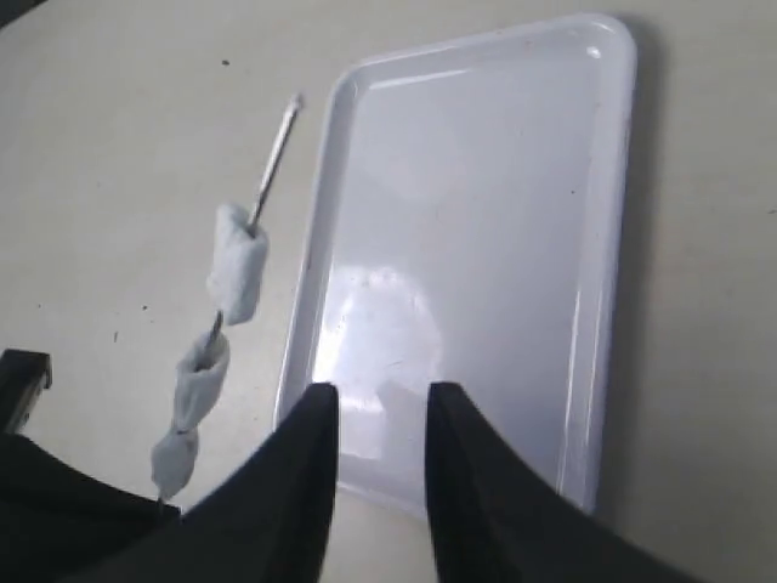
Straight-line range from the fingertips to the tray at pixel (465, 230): 8.7in.
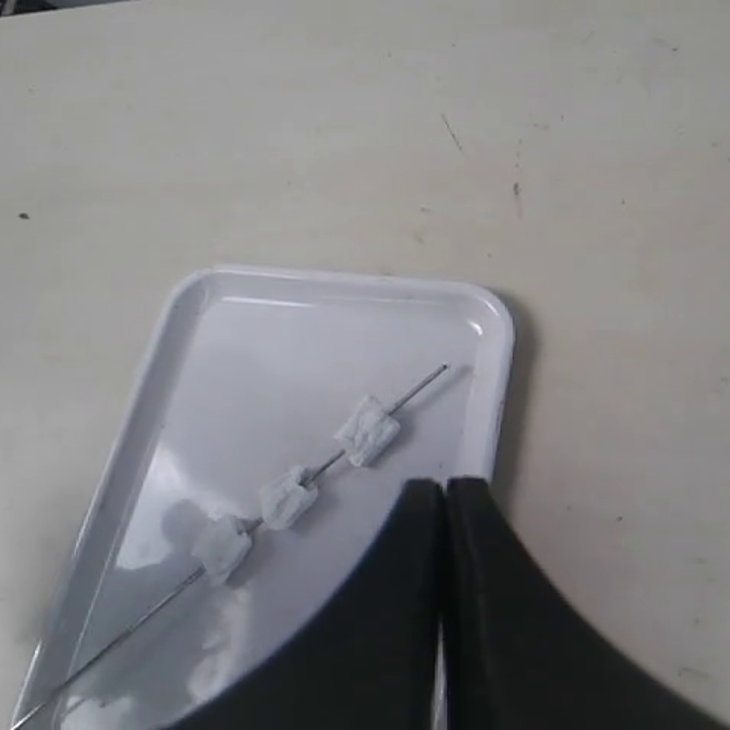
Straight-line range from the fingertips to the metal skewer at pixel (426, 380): 9.7in.
